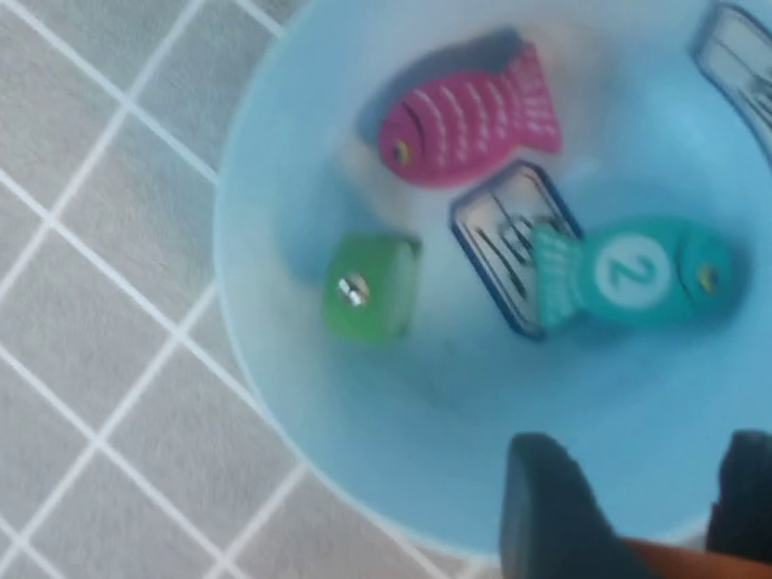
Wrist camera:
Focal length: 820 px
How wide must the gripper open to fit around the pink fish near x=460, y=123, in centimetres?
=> roughly 2.5cm
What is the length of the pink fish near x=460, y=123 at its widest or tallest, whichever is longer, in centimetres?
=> roughly 4.1cm
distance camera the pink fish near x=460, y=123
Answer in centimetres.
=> roughly 19.4cm
